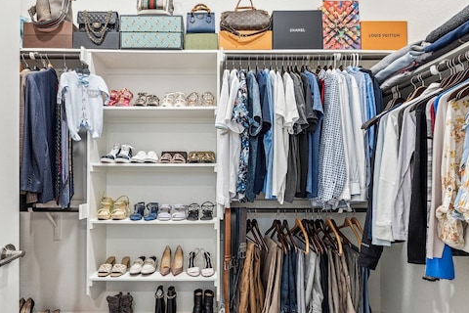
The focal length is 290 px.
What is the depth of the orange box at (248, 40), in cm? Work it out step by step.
Edges: (218, 40), (272, 40)
Real size ≈ 35.7 cm
Size in the image = 272 − 218 = 54 px
Depth = focal length × real size ÷ size in the image = 290 × 35.7 ÷ 54 = 191.7 cm
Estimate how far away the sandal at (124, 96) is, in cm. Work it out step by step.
Edges: (116, 97), (133, 97)
Real size ≈ 12.3 cm
Size in the image = 133 − 116 = 17 px
Depth = focal length × real size ÷ size in the image = 290 × 12.3 ÷ 17 = 209.8 cm
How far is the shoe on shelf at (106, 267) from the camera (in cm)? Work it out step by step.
Edges: (110, 256), (102, 277)
Real size ≈ 15.2 cm
Size in the image = √((110 − 102)² + (277 − 256)²) = 22 px
Depth = focal length × real size ÷ size in the image = 290 × 15.2 ÷ 22 = 200.4 cm
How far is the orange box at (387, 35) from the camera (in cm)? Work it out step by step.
Edges: (360, 35), (407, 35)
Real size ≈ 31.7 cm
Size in the image = 407 − 360 = 47 px
Depth = focal length × real size ÷ size in the image = 290 × 31.7 ÷ 47 = 195.6 cm
